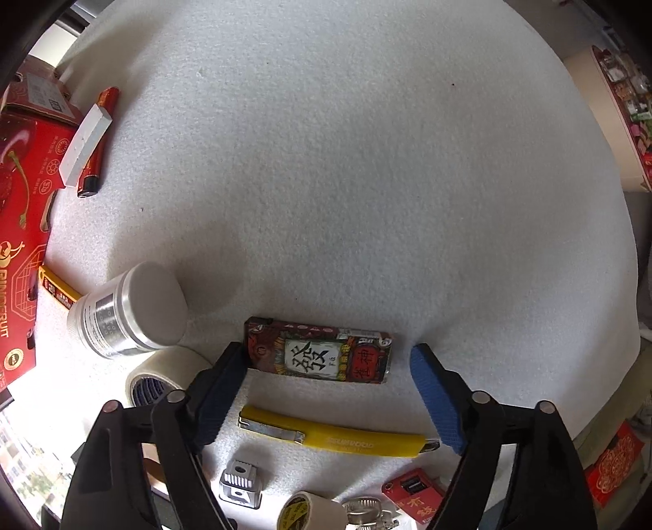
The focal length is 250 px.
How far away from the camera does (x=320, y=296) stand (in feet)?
0.370

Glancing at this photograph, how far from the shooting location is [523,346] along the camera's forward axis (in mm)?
124

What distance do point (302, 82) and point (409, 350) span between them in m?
0.144

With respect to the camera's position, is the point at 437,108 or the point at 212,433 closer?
the point at 212,433

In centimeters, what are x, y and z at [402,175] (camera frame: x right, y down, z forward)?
(3.4, -4.7, 10.5)

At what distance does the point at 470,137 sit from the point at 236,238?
129mm

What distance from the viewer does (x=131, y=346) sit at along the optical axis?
0.248 feet

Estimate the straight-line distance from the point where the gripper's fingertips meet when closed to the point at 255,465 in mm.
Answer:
105

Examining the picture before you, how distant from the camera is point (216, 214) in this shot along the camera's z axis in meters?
0.105

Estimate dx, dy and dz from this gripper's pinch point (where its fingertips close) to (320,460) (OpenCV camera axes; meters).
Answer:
(-0.007, 0.081, 0.003)

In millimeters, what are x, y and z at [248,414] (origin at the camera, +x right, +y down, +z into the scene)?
(-44, 74, 118)

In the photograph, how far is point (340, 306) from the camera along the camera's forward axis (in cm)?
11.4

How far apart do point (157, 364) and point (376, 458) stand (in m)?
0.143

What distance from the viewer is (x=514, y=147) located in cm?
10.2

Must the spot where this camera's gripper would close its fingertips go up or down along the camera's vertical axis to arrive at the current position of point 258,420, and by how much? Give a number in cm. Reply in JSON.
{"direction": "down", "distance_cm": 4.0}

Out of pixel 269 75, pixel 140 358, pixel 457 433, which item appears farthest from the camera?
pixel 140 358

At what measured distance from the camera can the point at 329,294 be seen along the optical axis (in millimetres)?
113

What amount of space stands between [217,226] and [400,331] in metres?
0.100

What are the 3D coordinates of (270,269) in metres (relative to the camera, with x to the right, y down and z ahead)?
(-0.026, -0.004, 0.110)

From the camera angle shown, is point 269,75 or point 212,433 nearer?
point 212,433

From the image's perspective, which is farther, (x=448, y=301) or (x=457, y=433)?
(x=448, y=301)

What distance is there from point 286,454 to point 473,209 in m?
0.179

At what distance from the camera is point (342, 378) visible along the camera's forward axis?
10.8cm

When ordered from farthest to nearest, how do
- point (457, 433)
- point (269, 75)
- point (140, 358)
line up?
point (140, 358), point (269, 75), point (457, 433)

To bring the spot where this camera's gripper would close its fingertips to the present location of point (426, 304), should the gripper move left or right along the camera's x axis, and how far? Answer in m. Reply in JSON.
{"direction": "right", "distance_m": 0.046}

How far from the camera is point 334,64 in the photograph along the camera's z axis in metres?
0.093

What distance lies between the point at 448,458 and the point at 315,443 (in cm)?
10.8
